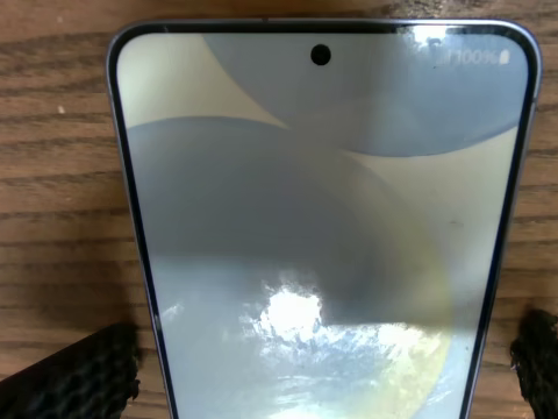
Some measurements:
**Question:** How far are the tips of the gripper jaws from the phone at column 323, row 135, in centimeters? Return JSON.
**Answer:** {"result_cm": 5.4}

